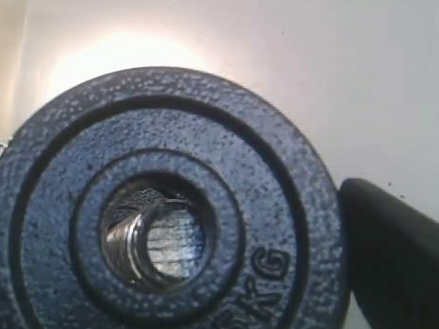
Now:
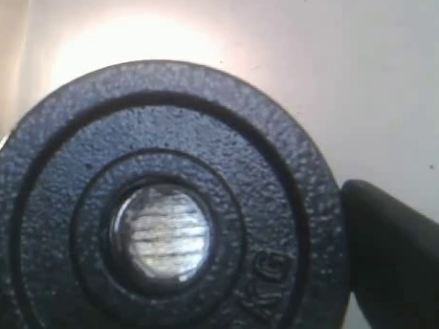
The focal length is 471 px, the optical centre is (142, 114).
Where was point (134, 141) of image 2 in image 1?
moved
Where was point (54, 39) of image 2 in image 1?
[50, 56]
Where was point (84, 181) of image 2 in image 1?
moved
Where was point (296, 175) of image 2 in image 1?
moved
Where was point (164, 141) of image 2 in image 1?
moved
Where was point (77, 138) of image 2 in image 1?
moved
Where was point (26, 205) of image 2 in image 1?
moved
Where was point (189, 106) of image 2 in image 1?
moved
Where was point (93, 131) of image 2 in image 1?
moved
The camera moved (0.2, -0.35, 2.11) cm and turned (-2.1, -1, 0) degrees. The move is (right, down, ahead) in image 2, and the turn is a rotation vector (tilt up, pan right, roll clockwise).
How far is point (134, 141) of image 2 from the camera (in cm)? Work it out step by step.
In image 1: it moved, so can't triangulate
Depth ≈ 10.1 cm
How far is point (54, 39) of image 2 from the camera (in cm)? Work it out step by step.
In image 1: (50, 56)
Lens distortion: small
With the camera's turn undone = (50, 56) rotated by (2.1, 1, 0) degrees = (58, 39)
Disparity in x = 58 - 54 = 4 px, too small to triangulate
Depth ≈ 71.9 cm
